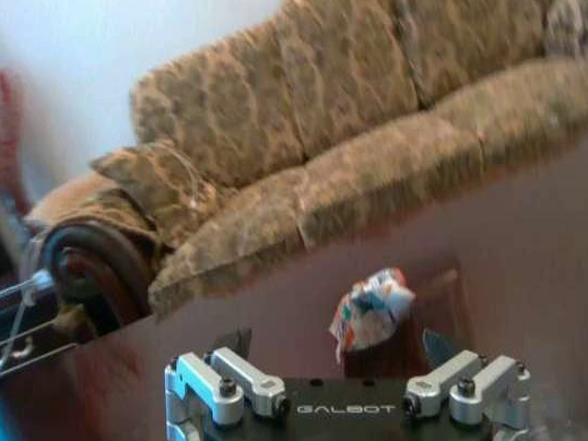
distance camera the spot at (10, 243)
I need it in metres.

2.223 metres

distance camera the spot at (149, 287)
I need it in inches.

47.6 inches

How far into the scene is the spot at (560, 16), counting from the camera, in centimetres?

129.4 centimetres

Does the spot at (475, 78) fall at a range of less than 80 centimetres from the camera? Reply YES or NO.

NO

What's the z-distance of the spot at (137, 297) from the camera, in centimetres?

121.1 centimetres

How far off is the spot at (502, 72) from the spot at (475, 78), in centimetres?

10.2 centimetres

